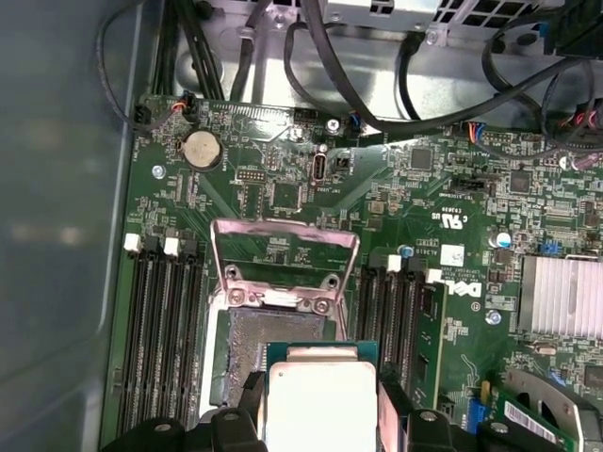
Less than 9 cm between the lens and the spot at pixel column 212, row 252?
No.
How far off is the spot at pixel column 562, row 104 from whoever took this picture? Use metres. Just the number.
0.221
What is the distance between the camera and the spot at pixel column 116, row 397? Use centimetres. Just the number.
20.3
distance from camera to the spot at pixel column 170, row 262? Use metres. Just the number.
0.202
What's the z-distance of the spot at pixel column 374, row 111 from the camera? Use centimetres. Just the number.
22.6
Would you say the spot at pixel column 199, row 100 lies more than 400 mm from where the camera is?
No.
